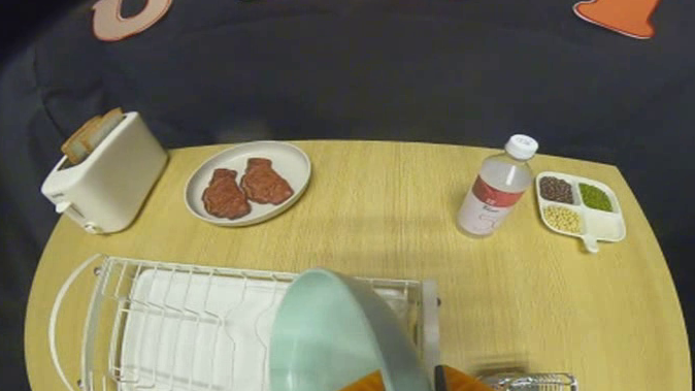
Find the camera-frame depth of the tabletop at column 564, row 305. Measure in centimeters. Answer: 28.5
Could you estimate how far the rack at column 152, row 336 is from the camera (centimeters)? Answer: 27.8
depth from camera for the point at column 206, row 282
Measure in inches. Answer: 12.7
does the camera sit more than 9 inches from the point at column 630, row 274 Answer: yes
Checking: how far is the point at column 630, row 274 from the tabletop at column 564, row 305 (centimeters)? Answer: 18.4
